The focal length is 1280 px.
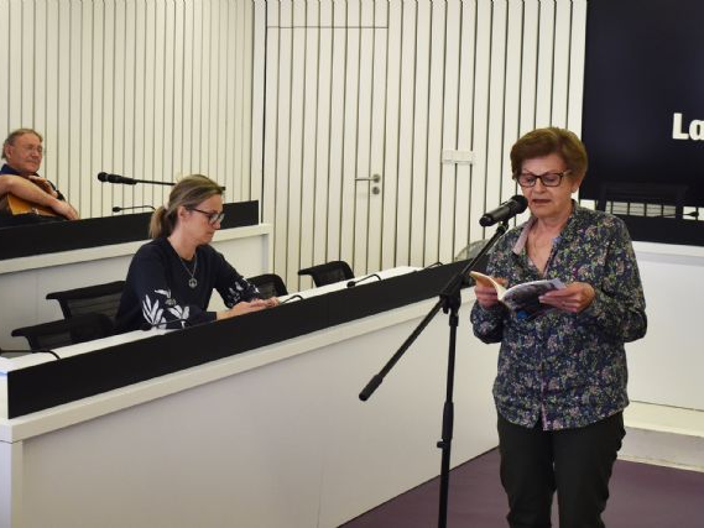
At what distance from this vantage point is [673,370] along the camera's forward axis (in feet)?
21.9

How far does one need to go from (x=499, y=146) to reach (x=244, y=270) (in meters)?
2.41

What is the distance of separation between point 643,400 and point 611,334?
3.49 m

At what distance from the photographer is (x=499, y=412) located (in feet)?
11.7

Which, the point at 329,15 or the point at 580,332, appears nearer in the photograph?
the point at 580,332

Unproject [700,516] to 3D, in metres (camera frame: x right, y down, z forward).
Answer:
(1.45, 1.05, 5.35)

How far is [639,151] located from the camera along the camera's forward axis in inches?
329

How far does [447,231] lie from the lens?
947 cm

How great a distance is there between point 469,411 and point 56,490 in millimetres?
2815

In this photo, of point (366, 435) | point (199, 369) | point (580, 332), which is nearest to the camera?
point (580, 332)

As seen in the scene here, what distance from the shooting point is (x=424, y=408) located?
556 cm

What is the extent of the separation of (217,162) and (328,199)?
90cm

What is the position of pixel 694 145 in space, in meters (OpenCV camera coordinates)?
(2.19, -0.76, 8.22)

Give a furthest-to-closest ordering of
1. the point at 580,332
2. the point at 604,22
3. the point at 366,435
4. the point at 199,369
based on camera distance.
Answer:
the point at 604,22
the point at 366,435
the point at 199,369
the point at 580,332

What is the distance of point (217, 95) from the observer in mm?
9670

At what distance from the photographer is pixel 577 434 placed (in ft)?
11.3

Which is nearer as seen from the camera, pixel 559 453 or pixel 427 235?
pixel 559 453

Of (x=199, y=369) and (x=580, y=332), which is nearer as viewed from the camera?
(x=580, y=332)

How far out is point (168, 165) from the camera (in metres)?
9.20

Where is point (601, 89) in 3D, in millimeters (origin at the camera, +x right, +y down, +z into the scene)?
(1633, -1140, 8400)

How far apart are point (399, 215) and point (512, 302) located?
6361 mm

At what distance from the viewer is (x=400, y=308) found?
18.0 feet

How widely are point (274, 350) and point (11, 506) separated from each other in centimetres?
129
